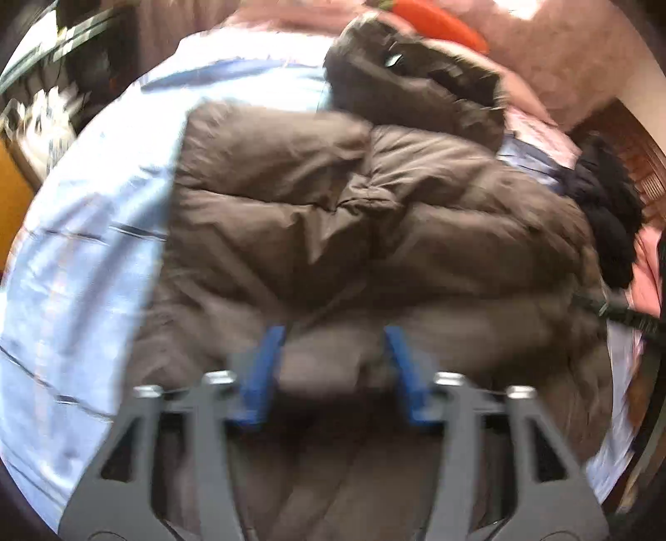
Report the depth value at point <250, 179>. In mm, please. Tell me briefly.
Close to 169 mm.
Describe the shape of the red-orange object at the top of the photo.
It is long and narrow with a rounded outline.
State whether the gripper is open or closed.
The gripper is open, with a wide gap between its two fingers.
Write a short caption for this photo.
Gripper over a brown puffer jacket on a bed
